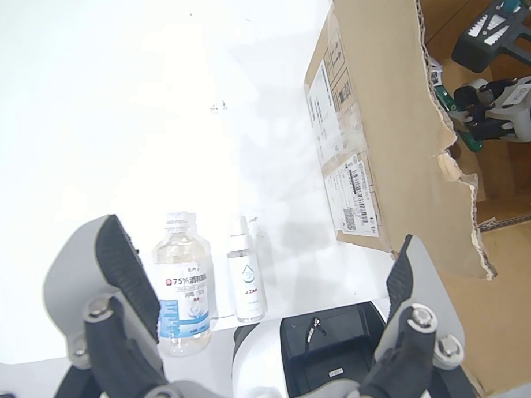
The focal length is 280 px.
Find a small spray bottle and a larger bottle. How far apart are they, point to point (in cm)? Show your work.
Small spray bottle: at (249, 300), depth ≈ 36.1 cm
Larger bottle: at (180, 256), depth ≈ 34.5 cm
Gap in the image plane ≈ 10.5 cm
Depth gap = 36.1 - 34.5 = 1.6 cm
Straight-line distance = sqrt(gap in the image plane^2 + depth gap^2) = sqrt(10.5^2 + 1.6^2) = 10.6 cm
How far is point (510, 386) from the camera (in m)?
0.176
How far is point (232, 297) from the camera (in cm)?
39.7
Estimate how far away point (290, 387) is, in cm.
68.8
